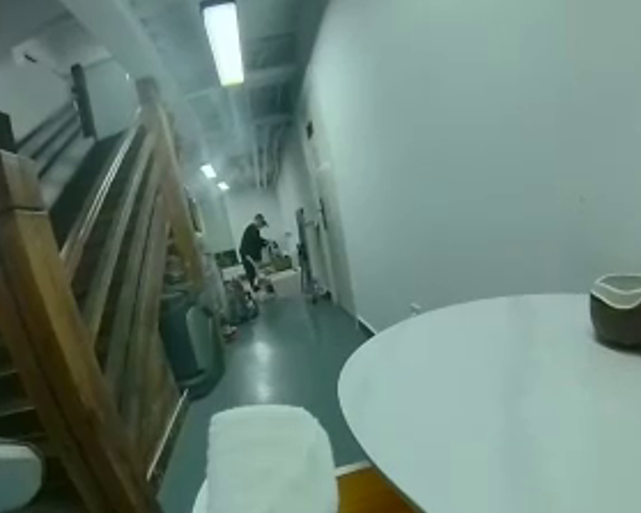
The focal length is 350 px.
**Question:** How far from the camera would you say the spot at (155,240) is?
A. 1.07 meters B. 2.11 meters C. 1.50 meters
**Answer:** B.

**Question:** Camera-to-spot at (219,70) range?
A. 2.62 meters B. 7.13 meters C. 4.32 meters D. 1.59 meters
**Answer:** A.

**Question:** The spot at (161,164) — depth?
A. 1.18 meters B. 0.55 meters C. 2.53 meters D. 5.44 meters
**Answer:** C.

